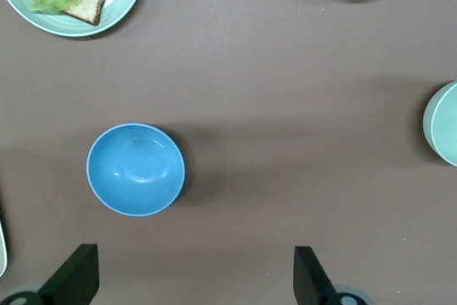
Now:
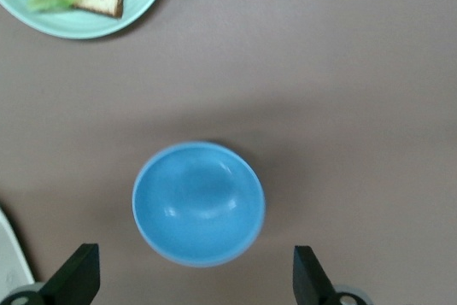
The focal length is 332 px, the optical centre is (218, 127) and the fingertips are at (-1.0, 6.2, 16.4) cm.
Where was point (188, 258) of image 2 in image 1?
[123, 208]
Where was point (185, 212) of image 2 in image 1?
[127, 176]
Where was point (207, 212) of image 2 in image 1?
[143, 178]
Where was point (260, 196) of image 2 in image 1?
[182, 169]
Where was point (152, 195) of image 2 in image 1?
[103, 159]
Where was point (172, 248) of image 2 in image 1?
[113, 200]
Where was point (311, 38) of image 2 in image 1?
[236, 60]
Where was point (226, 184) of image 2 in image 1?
[161, 159]
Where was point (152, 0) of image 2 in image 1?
[122, 15]
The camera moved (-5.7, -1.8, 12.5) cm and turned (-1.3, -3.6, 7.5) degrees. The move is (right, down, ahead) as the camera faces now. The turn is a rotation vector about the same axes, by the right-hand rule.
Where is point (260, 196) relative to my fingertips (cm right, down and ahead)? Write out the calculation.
Match in image 1: (182, 169)
Lens distortion: small
Without the rotation = (182, 169) rotated by (1.3, 3.6, -7.5) degrees = (208, 164)
Shift in x = 208 - 260 = -52 px
Pixels from centre = 208 - 218 = -10 px
Depth = (focal length * move right - pixels from centre * move ahead) / shift = (332 * (-5.7) - (-10) * 12.5) / (-52) = (-1892.4 - (-125)) / (-52) = -1767.4 / (-52) = 34.0 cm
Right of the camera = (x - centre x) * depth / focal length = (260 - 218) * 34.0 / 332 = 4.3 cm
Down from the camera = (y - centre y) * depth / focal length = (196 - 127) * 34.0 / 332 = 7.1 cm
Offset = (right, down, depth) - fingertips = (4.3, 7.1, 34.0) - (-1.0, 6.2, 16.4) = (5.3, 0.9, 17.6) cm
Between the fingers? no
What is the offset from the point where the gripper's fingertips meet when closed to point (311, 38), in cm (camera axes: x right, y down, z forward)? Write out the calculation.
Match in image 1: (236, 60)
Lens distortion: small
Without the rotation = (236, 60) rotated by (1.3, 3.6, -7.5) degrees = (248, 49)
Shift in x = 248 - 311 = -63 px
Pixels from centre = 248 - 218 = 30 px
Depth = (focal length * move right - pixels from centre * move ahead) / shift = (332 * (-5.7) - 30 * 12.5) / (-63) = (-1892.4 - 375) / (-63) = -2267.4 / (-63) = 36.0 cm
Right of the camera = (x - centre x) * depth / focal length = (311 - 218) * 36.0 / 332 = 10.1 cm
Down from the camera = (y - centre y) * depth / focal length = (38 - 127) * 36.0 / 332 = -9.7 cm
Offset = (right, down, depth) - fingertips = (10.1, -9.7, 36.0) - (-1.0, 6.2, 16.4) = (11.1, -15.9, 19.6) cm
Between the fingers? no
